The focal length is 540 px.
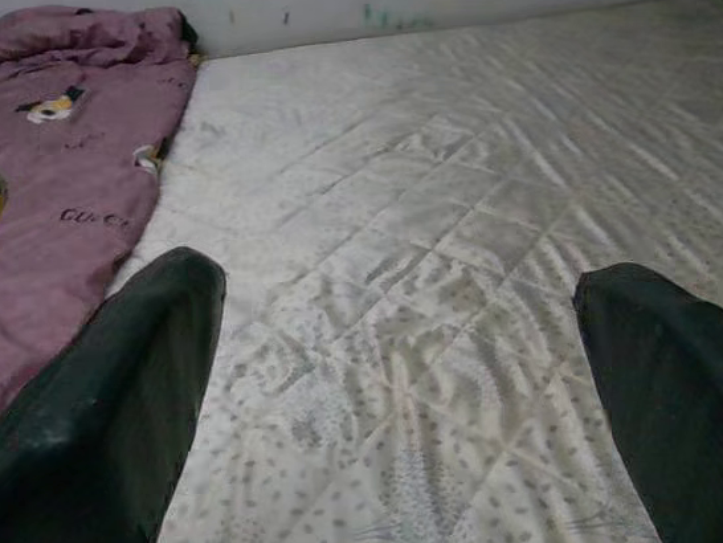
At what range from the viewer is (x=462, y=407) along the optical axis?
0.476 m

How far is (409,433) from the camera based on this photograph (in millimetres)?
462

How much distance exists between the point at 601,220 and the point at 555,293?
152 millimetres

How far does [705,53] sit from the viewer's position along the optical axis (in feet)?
3.365

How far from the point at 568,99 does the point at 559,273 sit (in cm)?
46.2

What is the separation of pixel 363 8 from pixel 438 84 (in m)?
0.361

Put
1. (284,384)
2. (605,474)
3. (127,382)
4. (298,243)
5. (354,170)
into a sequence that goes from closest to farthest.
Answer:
(127,382) < (605,474) < (284,384) < (298,243) < (354,170)

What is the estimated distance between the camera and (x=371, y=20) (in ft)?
4.079

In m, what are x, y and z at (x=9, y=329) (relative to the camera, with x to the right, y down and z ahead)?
(-0.366, 0.060, 0.559)

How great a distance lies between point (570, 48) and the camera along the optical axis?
109.9 centimetres

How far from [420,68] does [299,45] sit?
332mm

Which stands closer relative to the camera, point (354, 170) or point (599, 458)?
point (599, 458)

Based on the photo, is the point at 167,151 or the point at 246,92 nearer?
the point at 167,151

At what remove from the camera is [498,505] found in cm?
40.9

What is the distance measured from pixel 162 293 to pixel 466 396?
0.439 metres

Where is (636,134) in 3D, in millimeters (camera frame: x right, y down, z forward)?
(416, -208, 811)

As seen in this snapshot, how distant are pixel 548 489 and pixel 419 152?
0.536 meters

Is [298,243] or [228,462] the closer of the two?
[228,462]

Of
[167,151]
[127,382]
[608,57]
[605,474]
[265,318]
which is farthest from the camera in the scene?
[608,57]

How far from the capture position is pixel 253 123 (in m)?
0.949

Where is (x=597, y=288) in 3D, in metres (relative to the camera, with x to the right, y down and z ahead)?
(0.042, 0.003, 0.097)

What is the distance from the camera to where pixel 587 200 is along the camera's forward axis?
0.693m

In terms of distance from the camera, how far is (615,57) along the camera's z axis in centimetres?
104.3
